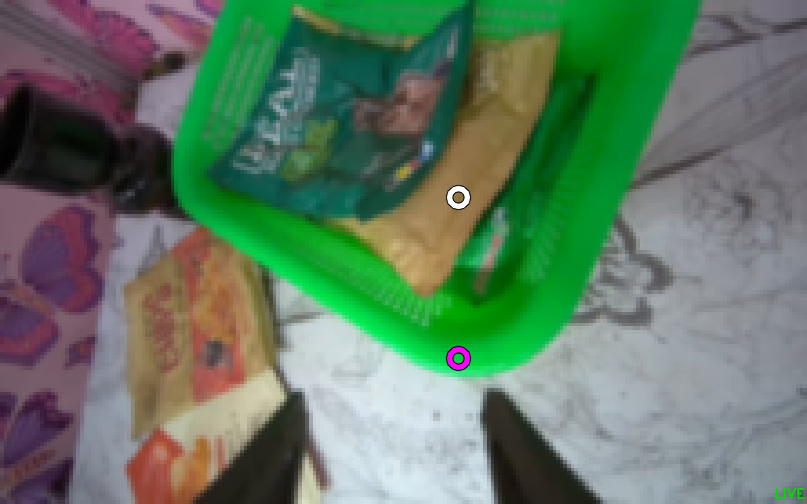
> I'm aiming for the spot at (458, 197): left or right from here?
right
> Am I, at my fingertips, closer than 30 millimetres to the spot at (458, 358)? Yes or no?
No.
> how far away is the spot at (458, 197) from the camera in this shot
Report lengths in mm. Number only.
207
